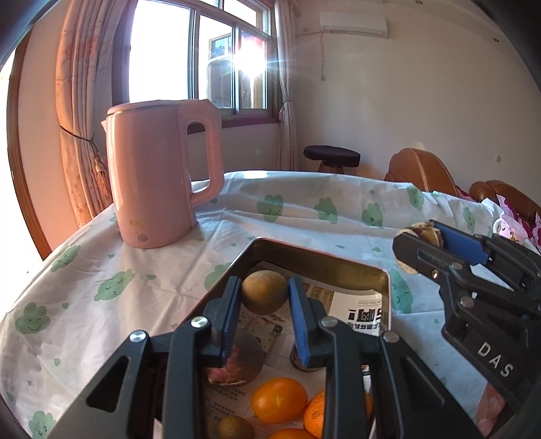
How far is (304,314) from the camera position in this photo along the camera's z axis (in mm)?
82

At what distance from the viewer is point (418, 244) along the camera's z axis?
0.09 m

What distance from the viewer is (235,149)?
5.153 feet

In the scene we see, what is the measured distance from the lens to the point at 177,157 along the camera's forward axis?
0.857 ft

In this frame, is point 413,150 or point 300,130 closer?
point 413,150

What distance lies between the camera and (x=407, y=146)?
5.920 ft

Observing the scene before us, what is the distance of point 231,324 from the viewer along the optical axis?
82 mm

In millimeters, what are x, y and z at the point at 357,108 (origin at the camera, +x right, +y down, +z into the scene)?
(1052, -1400, 1878)

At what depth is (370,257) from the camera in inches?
10.10

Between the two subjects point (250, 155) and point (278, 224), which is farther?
point (250, 155)

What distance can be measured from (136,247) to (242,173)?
0.24 meters

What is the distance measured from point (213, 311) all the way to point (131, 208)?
9.63 inches

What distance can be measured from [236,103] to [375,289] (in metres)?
1.78

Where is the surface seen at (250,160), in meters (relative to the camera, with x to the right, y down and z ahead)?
(-0.130, -0.640, 1.797)

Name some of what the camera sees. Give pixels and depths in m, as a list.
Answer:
- pink-rimmed metal tray (385, 280): 0.173 m
- round brown fruit (264, 291): 0.104 m

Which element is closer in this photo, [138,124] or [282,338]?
[282,338]

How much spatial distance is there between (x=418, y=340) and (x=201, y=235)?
1.059 feet

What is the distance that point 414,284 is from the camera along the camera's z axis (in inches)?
8.32
